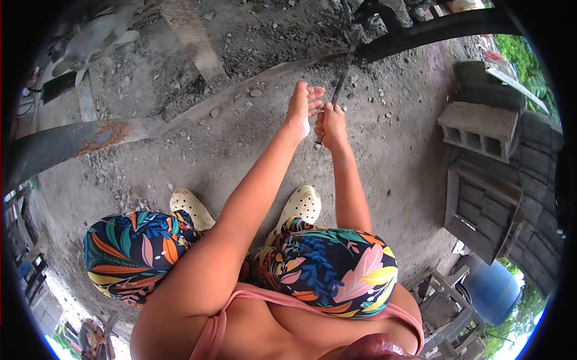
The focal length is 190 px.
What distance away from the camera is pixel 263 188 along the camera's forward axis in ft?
1.069

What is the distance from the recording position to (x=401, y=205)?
0.676 metres

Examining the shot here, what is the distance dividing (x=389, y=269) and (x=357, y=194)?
0.736 feet

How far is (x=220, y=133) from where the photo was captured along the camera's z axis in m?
0.492

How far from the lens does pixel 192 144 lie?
0.488 metres

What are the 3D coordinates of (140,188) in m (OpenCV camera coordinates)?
(-0.511, -0.007, 0.493)

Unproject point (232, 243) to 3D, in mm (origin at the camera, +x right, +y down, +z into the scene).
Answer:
(-85, 82, 267)

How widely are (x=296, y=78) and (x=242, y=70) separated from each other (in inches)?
6.40

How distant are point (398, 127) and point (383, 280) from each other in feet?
1.962

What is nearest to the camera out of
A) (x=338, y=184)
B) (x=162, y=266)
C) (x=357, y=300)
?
(x=357, y=300)

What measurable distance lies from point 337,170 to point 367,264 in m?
0.255

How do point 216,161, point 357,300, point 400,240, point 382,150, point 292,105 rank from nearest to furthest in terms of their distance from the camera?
point 357,300
point 292,105
point 216,161
point 382,150
point 400,240

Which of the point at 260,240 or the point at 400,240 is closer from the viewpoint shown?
the point at 260,240

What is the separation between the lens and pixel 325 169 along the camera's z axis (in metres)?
0.558

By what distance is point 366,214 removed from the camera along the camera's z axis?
1.280 ft

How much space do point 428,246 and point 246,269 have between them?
1.085 m

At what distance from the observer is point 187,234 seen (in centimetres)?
27.9

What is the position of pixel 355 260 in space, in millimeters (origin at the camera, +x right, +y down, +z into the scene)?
(77, 79, 190)

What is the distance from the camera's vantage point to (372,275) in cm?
17.2

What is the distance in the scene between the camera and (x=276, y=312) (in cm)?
21.8

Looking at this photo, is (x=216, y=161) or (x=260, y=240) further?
(x=260, y=240)

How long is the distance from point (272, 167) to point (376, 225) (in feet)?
1.837

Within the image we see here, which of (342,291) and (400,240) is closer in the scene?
(342,291)
